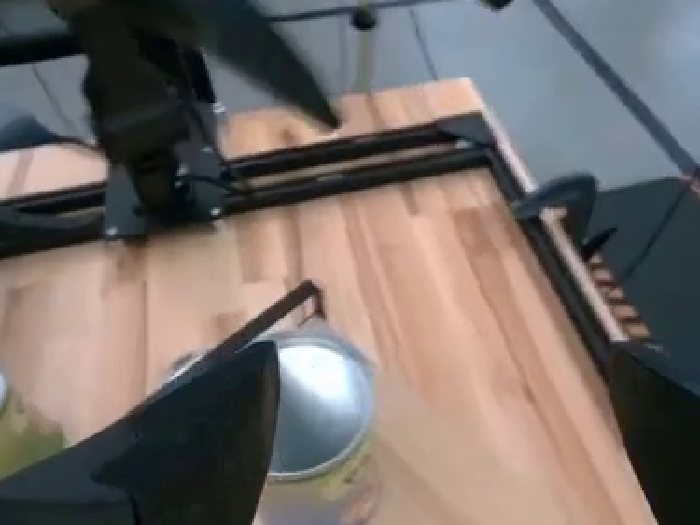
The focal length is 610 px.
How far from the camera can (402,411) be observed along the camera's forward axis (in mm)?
353

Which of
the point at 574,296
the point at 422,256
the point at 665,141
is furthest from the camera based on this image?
the point at 665,141

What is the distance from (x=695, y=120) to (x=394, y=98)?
5.709 feet

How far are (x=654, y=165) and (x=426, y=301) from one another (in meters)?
1.667

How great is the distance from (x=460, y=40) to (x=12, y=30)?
1975 millimetres

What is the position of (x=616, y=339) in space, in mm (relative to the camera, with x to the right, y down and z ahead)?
(239, 68, 523)

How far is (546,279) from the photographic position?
59.0 cm

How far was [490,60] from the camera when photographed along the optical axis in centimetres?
238.8

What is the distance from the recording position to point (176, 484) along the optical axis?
6.7 centimetres

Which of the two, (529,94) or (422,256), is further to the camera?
(529,94)

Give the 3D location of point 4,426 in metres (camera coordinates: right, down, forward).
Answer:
(-0.242, 0.116, 0.444)

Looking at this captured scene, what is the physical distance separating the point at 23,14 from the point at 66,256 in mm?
447

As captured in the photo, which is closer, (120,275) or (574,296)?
(574,296)

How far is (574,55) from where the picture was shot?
7.803ft

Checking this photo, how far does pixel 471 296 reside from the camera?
1.913 feet

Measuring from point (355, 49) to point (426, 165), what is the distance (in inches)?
31.61

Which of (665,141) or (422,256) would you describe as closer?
(422,256)

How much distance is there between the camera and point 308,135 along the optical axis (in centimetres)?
76.1

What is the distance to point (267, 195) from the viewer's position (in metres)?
0.676

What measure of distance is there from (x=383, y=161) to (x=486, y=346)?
0.893ft

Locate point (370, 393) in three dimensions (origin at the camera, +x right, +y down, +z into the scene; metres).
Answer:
(0.009, 0.055, 0.257)

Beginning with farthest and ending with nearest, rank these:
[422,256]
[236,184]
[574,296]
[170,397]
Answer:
[236,184]
[422,256]
[574,296]
[170,397]

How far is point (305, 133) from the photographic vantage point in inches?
30.09
